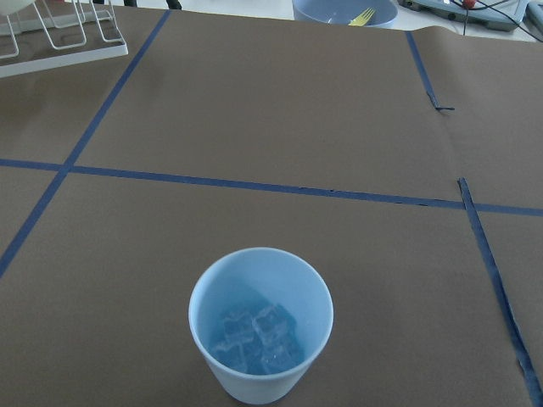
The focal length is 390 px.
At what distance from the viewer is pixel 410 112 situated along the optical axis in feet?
1.61

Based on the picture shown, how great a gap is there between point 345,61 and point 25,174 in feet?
1.42

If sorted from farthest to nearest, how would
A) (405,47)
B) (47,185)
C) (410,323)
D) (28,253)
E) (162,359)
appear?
(405,47), (47,185), (28,253), (410,323), (162,359)

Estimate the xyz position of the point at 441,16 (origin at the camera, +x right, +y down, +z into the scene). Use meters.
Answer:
(0.408, -0.456, 0.947)

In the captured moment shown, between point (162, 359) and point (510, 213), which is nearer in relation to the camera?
point (162, 359)

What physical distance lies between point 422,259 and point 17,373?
31.6cm

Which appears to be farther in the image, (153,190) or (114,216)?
(153,190)

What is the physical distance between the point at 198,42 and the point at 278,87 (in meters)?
0.16

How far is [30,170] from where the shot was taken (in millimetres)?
389

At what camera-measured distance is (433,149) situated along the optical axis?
0.44m

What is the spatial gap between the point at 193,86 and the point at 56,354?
35.2 cm

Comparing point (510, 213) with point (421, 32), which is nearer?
point (510, 213)

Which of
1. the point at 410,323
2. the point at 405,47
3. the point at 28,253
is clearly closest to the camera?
the point at 410,323

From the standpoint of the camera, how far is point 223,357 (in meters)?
0.25

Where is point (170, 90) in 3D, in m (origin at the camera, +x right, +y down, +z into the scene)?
(-0.128, -0.145, 0.496)

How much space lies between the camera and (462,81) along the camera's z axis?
0.55 m

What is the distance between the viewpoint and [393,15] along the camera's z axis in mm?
724

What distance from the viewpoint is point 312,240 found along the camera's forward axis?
0.35 metres

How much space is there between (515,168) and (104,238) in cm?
42.4

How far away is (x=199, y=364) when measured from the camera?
0.27 meters

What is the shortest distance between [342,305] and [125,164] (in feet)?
0.83

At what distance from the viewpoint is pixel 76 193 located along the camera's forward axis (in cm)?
37.1

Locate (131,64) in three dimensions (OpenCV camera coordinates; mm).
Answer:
(-190, -192, 534)
